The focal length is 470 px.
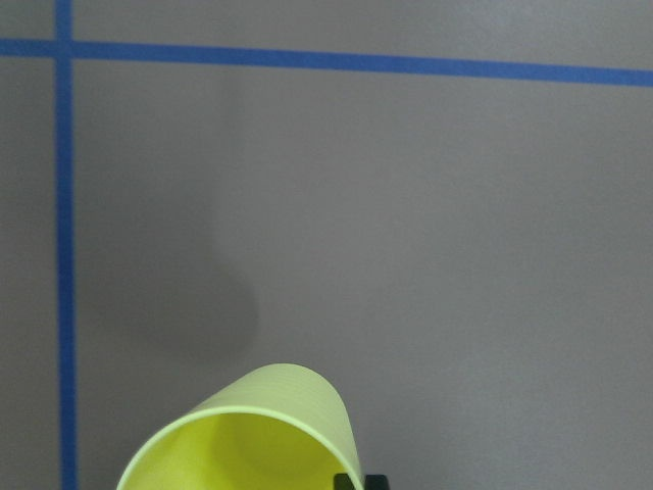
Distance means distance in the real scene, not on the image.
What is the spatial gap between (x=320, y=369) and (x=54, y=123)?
0.697 feet

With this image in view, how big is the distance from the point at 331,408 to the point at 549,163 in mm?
205

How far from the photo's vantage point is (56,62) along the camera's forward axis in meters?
0.27

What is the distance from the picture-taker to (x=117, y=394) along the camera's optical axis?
0.28m

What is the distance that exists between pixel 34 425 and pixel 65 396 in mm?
25

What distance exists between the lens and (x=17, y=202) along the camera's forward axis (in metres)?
0.27

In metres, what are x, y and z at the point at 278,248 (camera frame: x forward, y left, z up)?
(0.284, 0.029, 0.000)

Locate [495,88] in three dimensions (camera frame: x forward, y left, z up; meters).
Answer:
(0.288, -0.102, 0.097)

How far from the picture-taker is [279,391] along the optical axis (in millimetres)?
175

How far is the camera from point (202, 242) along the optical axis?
0.922ft

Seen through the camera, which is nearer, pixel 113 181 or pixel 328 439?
pixel 328 439

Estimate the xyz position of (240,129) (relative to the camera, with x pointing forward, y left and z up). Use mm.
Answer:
(280, 51, 70)

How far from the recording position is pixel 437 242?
29.0 cm

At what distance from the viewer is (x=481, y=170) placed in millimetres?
289

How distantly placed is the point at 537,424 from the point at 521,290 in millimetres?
86

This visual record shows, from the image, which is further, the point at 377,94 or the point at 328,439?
the point at 377,94

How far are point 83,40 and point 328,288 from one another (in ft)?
0.66

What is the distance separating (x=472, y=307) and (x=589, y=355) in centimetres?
8.2

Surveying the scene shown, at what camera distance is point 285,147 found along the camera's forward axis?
0.28 meters

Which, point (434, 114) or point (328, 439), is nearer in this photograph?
point (328, 439)

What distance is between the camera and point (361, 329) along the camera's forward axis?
28.9cm
